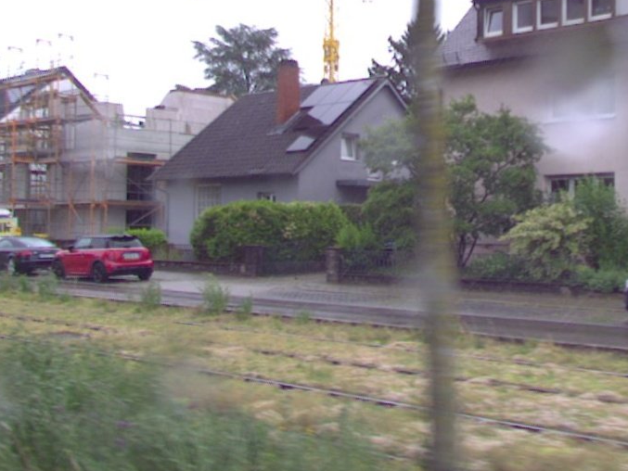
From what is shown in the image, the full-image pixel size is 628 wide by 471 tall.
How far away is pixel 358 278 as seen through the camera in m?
26.9

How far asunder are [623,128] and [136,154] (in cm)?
2892

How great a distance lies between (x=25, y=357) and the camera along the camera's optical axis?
1223cm

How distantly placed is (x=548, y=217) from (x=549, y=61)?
260 inches

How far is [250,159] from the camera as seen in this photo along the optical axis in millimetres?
38719

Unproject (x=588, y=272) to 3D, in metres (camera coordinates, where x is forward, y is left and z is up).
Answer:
(22.24, -6.78, -0.89)

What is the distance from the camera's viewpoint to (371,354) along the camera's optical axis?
11865mm

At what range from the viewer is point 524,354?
37.7 feet

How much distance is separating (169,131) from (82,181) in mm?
8237

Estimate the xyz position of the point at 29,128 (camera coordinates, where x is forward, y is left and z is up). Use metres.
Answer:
(48.52, 14.17, 5.28)

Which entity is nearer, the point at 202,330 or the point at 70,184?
the point at 202,330

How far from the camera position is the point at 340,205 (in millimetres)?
37593

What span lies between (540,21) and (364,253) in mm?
9148

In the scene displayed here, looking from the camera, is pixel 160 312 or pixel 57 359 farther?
pixel 160 312

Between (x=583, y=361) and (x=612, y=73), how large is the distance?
17.0 m

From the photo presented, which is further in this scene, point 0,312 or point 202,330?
point 0,312

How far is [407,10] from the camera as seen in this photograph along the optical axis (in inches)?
105

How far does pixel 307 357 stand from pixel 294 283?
1731 centimetres

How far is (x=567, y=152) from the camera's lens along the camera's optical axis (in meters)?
27.0

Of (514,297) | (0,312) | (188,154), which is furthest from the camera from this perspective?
(188,154)

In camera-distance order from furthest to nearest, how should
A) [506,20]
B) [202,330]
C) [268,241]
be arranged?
[268,241]
[506,20]
[202,330]

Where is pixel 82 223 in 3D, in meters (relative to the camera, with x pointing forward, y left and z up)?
(48.49, 11.53, 0.62)

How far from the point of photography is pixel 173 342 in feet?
42.0
